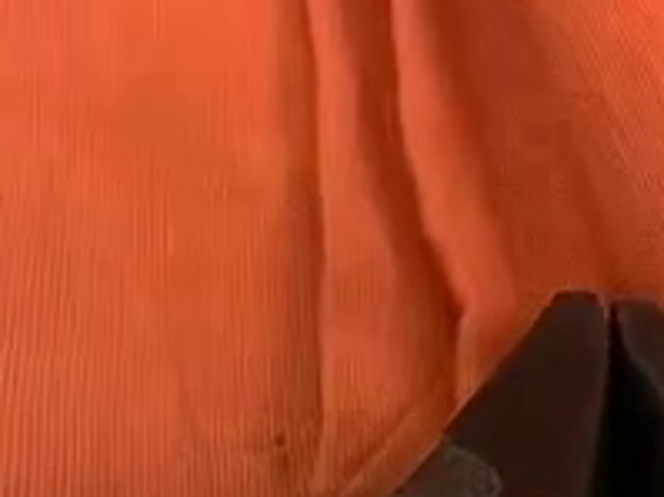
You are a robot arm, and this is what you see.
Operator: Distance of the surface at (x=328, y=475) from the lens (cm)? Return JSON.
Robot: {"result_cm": 12.7}
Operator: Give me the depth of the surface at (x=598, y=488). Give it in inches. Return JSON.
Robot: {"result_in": 2.8}
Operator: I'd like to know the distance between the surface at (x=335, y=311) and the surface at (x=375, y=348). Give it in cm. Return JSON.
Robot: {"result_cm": 0.7}
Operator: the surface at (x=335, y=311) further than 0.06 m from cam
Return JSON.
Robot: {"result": true}
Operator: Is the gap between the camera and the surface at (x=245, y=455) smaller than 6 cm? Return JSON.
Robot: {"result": false}
